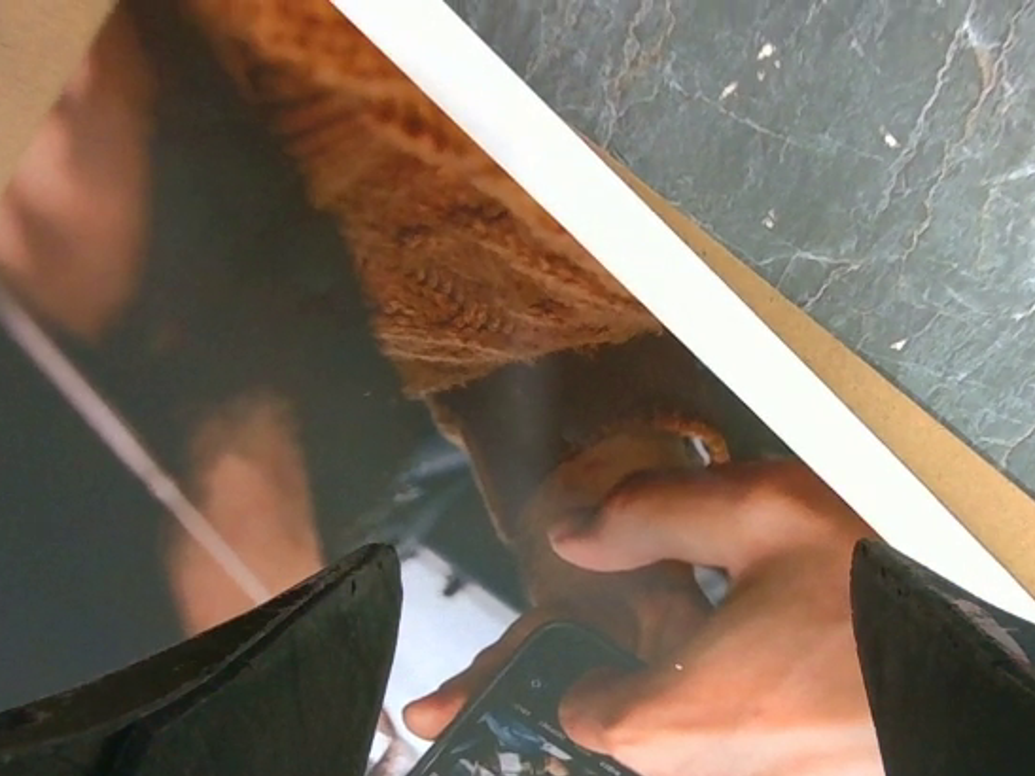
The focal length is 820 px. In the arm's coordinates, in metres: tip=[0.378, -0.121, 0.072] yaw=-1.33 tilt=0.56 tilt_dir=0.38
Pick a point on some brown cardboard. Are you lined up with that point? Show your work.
Brown cardboard: at (8, 42)
Going straight down, the gripper lands at: (643, 460)
Gap right in the image ~ -0.139 m
Gap up in the image ~ 0.096 m
Image right, in the arm's axes = (cos(yaw), sin(yaw)) = (cos(-1.33), sin(-1.33)) = (0.238, -0.971)
Image up, in the arm's axes = (-sin(yaw), cos(yaw)) = (0.971, 0.238)
Move = gap right * image right + gap up * image up = -0.139 * (0.238, -0.971) + 0.096 * (0.971, 0.238) = (0.060, 0.158) m
New position = tip + move = (0.378, -0.121) + (0.060, 0.158) = (0.438, 0.037) m
Distance to move = sqrt(0.060**2 + 0.158**2) = 0.169 m
Lined up (within 0.02 m)? 0.169 >= 0.02, so no
